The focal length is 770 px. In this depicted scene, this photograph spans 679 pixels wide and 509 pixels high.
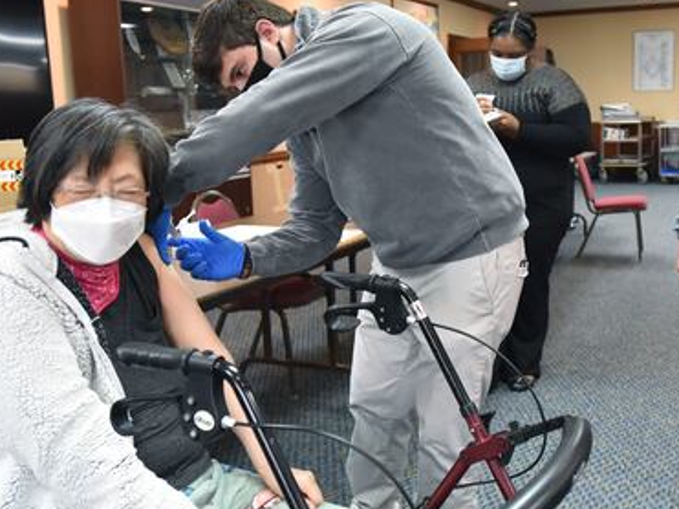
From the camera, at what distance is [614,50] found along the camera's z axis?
38.0 feet

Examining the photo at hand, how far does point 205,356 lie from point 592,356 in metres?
2.99

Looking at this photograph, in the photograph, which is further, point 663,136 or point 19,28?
point 663,136

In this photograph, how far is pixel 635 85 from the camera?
1157cm

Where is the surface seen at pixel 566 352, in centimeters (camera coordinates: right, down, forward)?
(108, 47, 361)

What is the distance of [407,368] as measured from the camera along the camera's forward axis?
1554 mm

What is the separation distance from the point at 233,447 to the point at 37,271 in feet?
5.68

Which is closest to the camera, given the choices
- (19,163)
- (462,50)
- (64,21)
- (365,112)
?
(365,112)

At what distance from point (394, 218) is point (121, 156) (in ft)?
1.69

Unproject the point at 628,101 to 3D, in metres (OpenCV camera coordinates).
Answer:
(4.53, -2.40, 11.66)

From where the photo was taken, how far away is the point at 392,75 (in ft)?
4.55

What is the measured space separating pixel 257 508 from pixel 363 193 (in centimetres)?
59

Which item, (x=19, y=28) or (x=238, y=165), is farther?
(x=19, y=28)

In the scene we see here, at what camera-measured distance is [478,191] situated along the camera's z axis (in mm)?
1459

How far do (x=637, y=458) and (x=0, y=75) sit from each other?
3.72 m

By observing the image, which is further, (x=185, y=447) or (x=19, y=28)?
(x=19, y=28)

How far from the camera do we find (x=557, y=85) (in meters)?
2.96

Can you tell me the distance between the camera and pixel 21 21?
4.37 m

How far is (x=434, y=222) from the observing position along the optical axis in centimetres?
145

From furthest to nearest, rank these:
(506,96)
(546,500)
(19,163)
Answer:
(506,96), (19,163), (546,500)

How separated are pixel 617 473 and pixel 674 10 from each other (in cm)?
1052

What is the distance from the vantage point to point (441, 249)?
1.47m

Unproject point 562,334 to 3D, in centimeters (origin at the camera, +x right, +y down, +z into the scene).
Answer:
(115, 41, 389)
